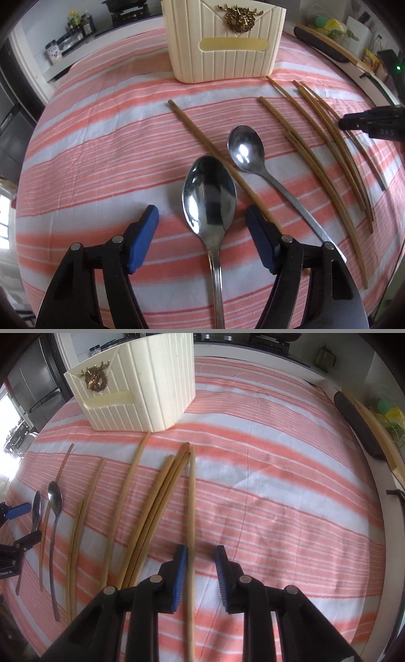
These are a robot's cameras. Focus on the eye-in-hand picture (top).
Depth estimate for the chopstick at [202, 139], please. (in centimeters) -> about 14.8 cm
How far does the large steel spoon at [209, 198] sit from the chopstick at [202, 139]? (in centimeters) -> about 6.1 cm
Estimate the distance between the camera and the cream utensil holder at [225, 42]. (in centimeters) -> about 14.6 cm
